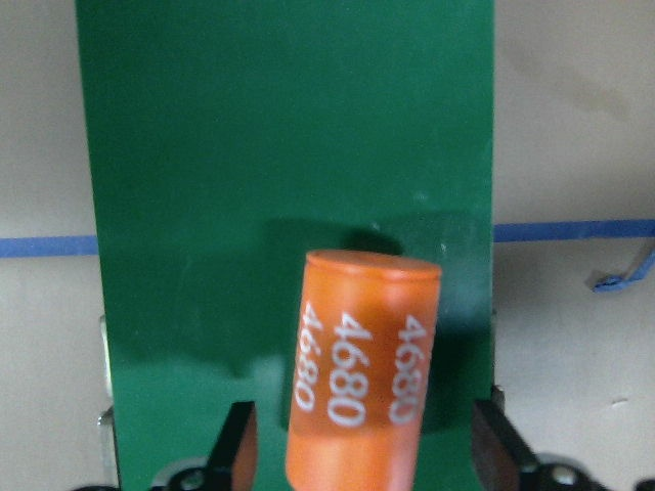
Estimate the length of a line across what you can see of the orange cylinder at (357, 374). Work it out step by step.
Actual span ≈ 4.4 cm
Edge pixels: (296, 367), (426, 382)
Span in pixels = √((426 - 296)² + (382 - 367)²) = 131 px
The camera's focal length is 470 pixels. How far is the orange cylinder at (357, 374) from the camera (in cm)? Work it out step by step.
Distance = focal length × actual span / span in pixels = 470 × 4.4 / 131 = 15.8 cm
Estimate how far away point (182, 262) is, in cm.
17.6
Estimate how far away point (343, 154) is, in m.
0.176
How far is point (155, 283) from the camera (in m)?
0.176
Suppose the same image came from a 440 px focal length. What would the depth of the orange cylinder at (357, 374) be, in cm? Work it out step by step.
Distance = focal length × actual span / span in pixels = 440 × 4.4 / 131 = 14.8 cm
